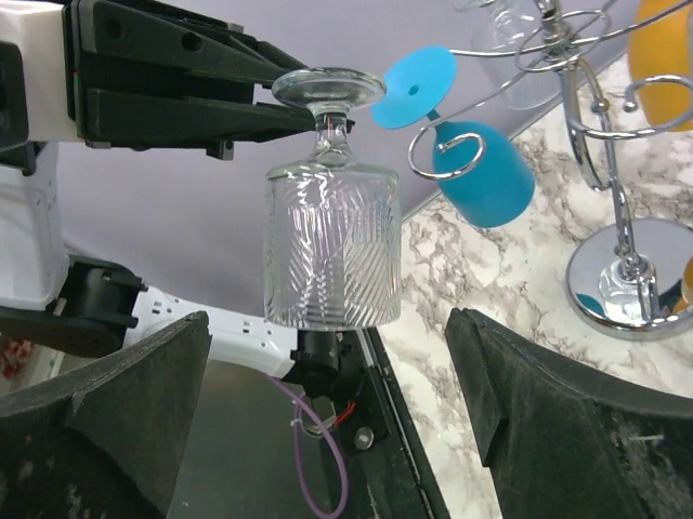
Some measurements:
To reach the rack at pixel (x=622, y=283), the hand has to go right.
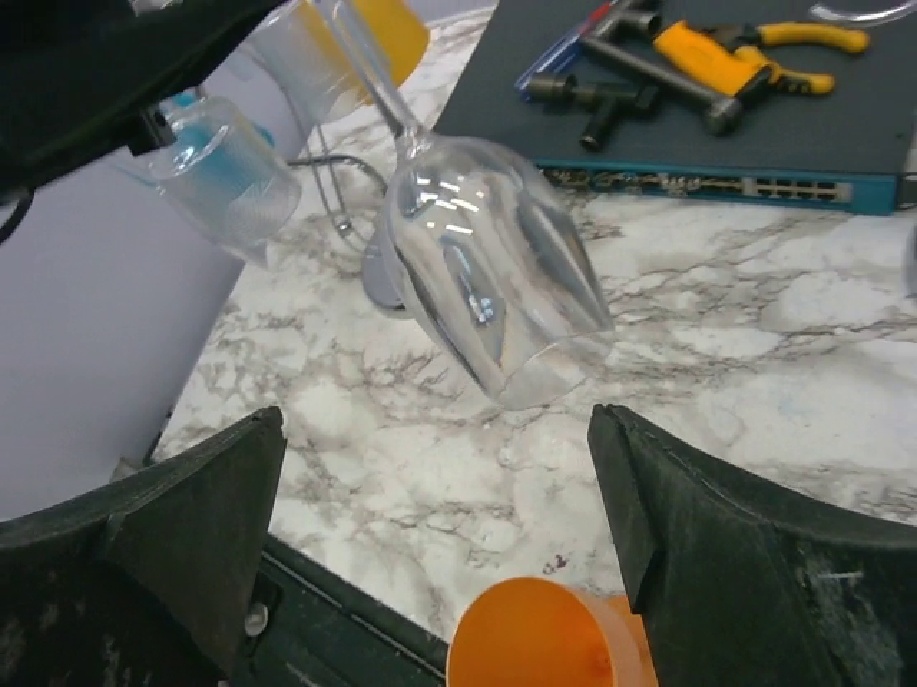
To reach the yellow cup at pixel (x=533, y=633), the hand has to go right.
